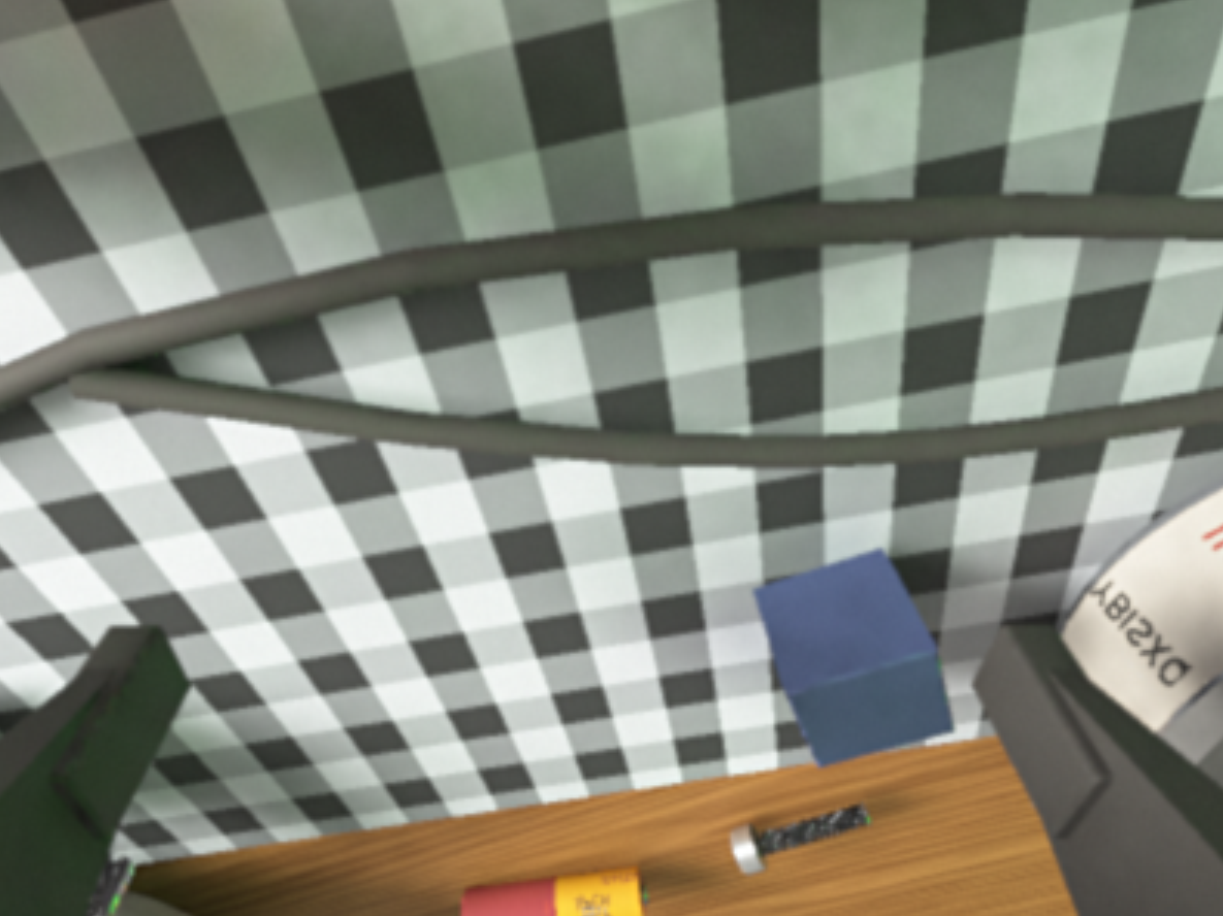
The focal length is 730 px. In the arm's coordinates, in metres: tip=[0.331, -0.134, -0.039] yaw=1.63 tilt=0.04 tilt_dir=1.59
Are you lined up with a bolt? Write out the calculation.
Bolt: at (794, 833)
Where the gripper would land: (575, 496)
Offset right in the image ≈ 0.055 m
Offset up in the image ≈ -0.106 m
Image right, in the arm's axes = (cos(yaw), sin(yaw)) = (cos(1.63), sin(1.63)) = (-0.059, 0.998)
Image up, in the arm's axes = (-sin(yaw), cos(yaw)) = (-0.998, -0.059)
Move = offset right × image right + offset up × image up = 0.055 × (-0.059, 0.998) + (-0.106) × (-0.998, -0.059) = (0.103, 0.061) m
Goal = tip + move = (0.331, -0.134) + (0.103, 0.061) = (0.434, -0.073) m
Length of the move = √(0.103² + 0.061²) = 0.120 m
Lined up (within 0.02 m)? 0.120 ≥ 0.02, so no
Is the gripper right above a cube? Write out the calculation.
Cube: at (856, 657)
Where the gripper would land: (575, 496)
Offset right in the image ≈ 0.045 m
Offset up in the image ≈ -0.018 m
Image right, in the arm's axes = (cos(yaw), sin(yaw)) = (cos(1.63), sin(1.63)) = (-0.059, 0.998)
Image up, in the arm's axes = (-sin(yaw), cos(yaw)) = (-0.998, -0.059)
Move = offset right × image right + offset up × image up = 0.045 × (-0.059, 0.998) + (-0.018) × (-0.998, -0.059) = (0.015, 0.046) m
Goal = tip + move = (0.331, -0.134) + (0.015, 0.046) = (0.346, -0.088) m
Length of the move = √(0.015² + 0.046²) = 0.048 m
Lined up (within 0.02 m)? 0.048 ≥ 0.02, so no
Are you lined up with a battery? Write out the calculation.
Battery: at (552, 905)
Where the gripper would land: (575, 496)
Offset right in the image ≈ -0.007 m
Offset up in the image ≈ -0.134 m
Image right, in the arm's axes = (cos(yaw), sin(yaw)) = (cos(1.63), sin(1.63)) = (-0.059, 0.998)
Image up, in the arm's axes = (-sin(yaw), cos(yaw)) = (-0.998, -0.059)
Move = offset right × image right + offset up × image up = -0.007 × (-0.059, 0.998) + (-0.134) × (-0.998, -0.059) = (0.134, 0.001) m
Goal = tip + move = (0.331, -0.134) + (0.134, 0.001) = (0.465, -0.133) m
Length of the move = √(0.134² + 0.001²) = 0.134 m
Lined up (within 0.02 m)? 0.134 ≥ 0.02, so no
